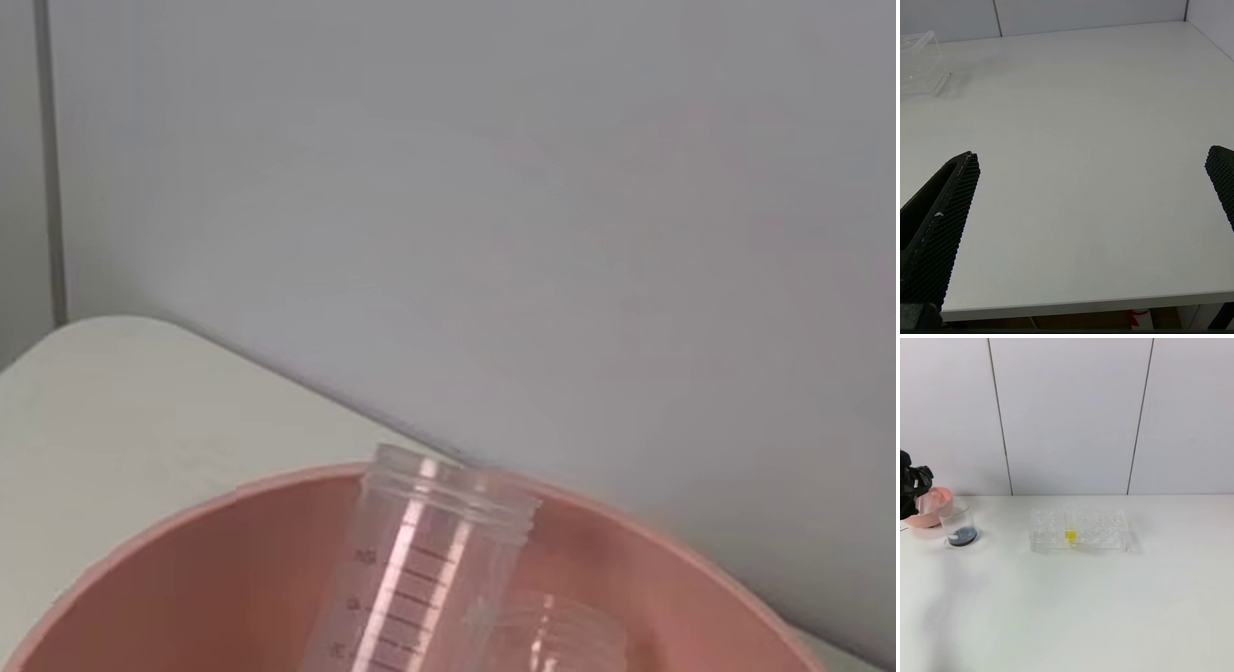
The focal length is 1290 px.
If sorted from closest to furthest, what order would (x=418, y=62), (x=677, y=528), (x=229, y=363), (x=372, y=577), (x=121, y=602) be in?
(x=121, y=602) → (x=372, y=577) → (x=418, y=62) → (x=677, y=528) → (x=229, y=363)

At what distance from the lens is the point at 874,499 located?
0.30 metres

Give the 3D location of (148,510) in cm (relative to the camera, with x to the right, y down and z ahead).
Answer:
(-7.9, 4.6, 33.3)

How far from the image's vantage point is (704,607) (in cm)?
23.5

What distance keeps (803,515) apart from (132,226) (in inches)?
7.49

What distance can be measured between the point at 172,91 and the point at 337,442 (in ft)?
0.34

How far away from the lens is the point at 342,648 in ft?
0.82

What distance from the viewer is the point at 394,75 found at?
0.29 m

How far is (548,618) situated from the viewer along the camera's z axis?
0.805 feet

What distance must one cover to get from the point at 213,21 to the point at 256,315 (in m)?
0.09

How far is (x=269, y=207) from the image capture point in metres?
0.33

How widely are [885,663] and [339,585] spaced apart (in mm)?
158

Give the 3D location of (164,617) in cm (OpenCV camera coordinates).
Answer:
(-5.1, 5.1, 22.7)

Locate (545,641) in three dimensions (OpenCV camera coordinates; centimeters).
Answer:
(1.8, 5.8, 24.3)

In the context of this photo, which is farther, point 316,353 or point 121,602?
point 316,353

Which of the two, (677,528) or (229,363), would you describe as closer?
(677,528)

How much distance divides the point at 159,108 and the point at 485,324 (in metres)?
0.10

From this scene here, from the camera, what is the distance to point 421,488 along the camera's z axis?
0.24m

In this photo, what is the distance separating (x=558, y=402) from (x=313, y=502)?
104 millimetres

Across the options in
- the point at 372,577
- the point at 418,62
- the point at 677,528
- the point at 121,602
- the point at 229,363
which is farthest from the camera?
the point at 229,363

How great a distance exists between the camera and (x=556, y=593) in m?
0.25

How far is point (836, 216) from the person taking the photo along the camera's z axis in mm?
261

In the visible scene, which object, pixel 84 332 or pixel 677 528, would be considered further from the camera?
pixel 84 332
